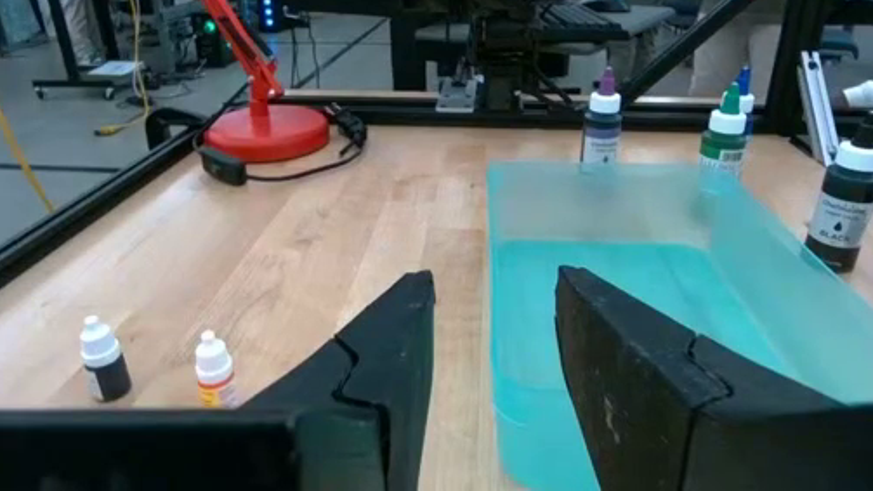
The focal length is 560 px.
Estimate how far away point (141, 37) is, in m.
4.198
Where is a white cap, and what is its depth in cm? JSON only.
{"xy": [212, 354], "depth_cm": 27.9}
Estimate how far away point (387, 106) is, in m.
0.775
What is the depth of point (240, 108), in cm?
75.8
